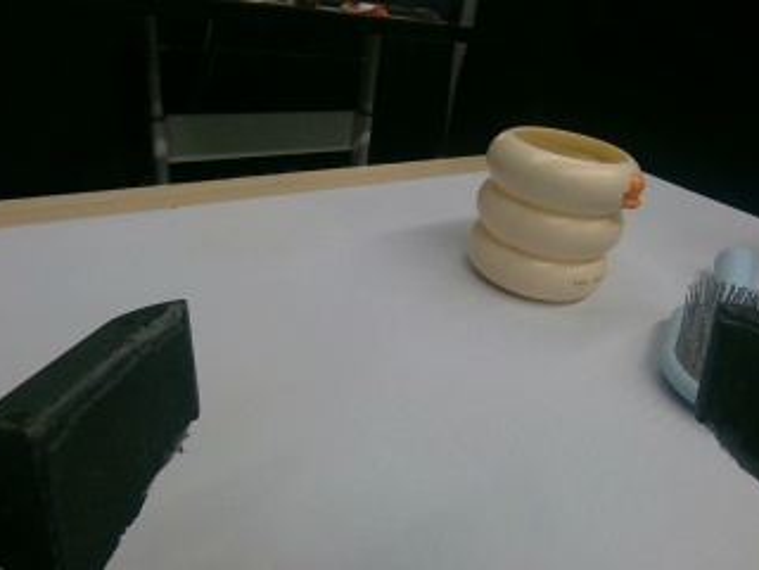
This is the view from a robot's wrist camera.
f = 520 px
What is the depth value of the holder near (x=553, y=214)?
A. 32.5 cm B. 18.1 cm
A

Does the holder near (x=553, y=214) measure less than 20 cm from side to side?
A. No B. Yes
B

